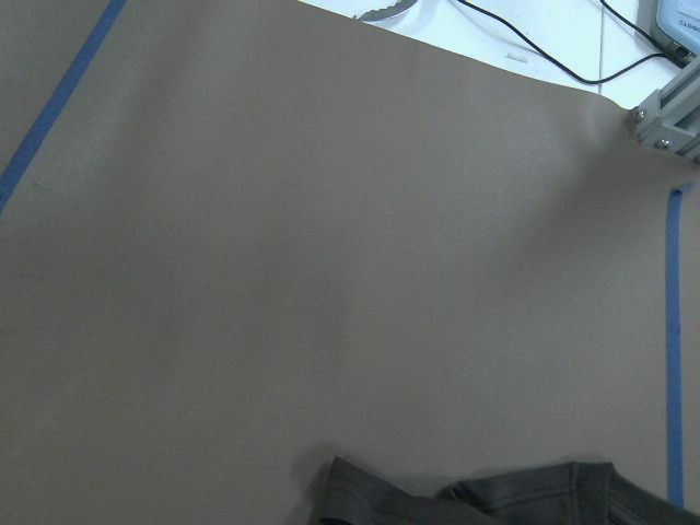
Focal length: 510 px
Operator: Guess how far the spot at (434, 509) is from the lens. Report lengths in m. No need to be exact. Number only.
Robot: 0.25
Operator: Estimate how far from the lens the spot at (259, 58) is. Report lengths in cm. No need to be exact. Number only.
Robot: 34
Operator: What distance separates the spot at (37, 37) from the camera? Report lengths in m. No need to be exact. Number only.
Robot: 0.31
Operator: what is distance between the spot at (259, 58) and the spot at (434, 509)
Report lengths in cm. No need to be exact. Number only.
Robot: 29
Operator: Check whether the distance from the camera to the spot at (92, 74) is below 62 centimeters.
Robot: Yep.
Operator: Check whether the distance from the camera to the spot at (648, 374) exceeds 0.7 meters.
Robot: Nope.
